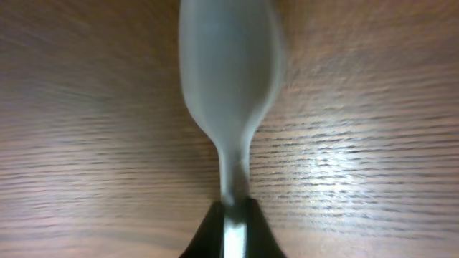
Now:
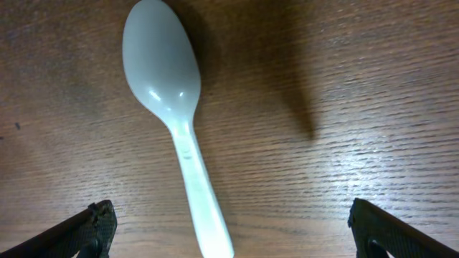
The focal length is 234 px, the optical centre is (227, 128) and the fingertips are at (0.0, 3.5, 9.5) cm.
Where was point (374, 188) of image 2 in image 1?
[364, 195]
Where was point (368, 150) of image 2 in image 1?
[364, 148]
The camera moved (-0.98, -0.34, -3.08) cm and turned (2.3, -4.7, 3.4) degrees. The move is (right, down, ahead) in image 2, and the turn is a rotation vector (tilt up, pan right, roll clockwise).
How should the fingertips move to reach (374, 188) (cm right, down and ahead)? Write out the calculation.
Same point in image 1: (364, 195)
Lens distortion: small
With the camera's turn undone = (364, 195) rotated by (-2.3, 4.7, -3.4) degrees = (397, 200)
Shift in x = 397 - 374 = 23 px
Pixels from centre = 397 - 227 = 170 px
Depth = (focal length * move right - pixels from centre * move ahead) / shift = (234 * (-0.98) - 170 * (-3.08)) / 23 = (-229.32 - (-523.6)) / 23 = 294.28 / 23 = 12.8 cm
Right of the camera = (x - centre x) * depth / focal length = (374 - 227) * 12.8 / 234 = 8.0 cm
Down from the camera = (y - centre y) * depth / focal length = (188 - 128) * 12.8 / 234 = 3.3 cm
Offset = (right, down, depth) - fingertips = (8.0, 3.3, 12.8) - (0.0, 3.5, 9.5) = (8.0, -0.2, 3.3) cm
Between the fingers? no
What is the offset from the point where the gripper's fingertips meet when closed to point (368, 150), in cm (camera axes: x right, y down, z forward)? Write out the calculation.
Same point in image 1: (364, 148)
Lens distortion: small
With the camera's turn undone = (364, 148) rotated by (-2.3, 4.7, -3.4) degrees = (393, 150)
Shift in x = 393 - 368 = 25 px
Pixels from centre = 393 - 227 = 166 px
Depth = (focal length * move right - pixels from centre * move ahead) / shift = (234 * (-0.98) - 166 * (-3.08)) / 25 = (-229.32 - (-511.28)) / 25 = 281.96 / 25 = 11.3 cm
Right of the camera = (x - centre x) * depth / focal length = (368 - 227) * 11.3 / 234 = 6.8 cm
Down from the camera = (y - centre y) * depth / focal length = (150 - 128) * 11.3 / 234 = 1.1 cm
Offset = (right, down, depth) - fingertips = (6.8, 1.1, 11.3) - (0.0, 3.5, 9.5) = (6.8, -2.4, 1.8) cm
Between the fingers? no
